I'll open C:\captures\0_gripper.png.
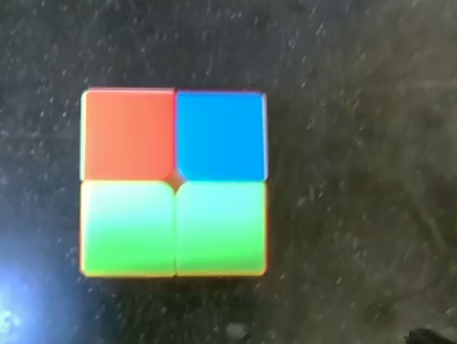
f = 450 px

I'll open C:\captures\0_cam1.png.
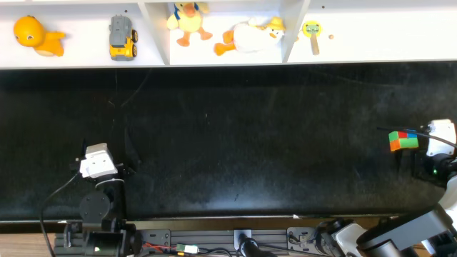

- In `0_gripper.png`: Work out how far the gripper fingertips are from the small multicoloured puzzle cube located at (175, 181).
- 4.0 centimeters
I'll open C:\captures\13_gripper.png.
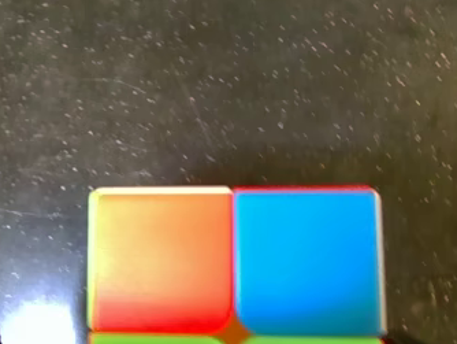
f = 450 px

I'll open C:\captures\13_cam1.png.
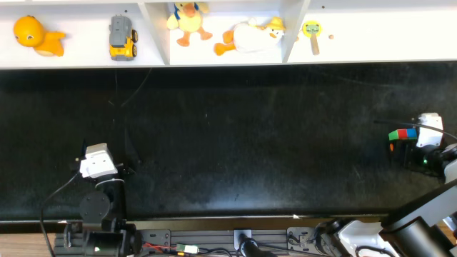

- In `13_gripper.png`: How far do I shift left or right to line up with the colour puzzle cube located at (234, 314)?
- right by 0.8 centimeters
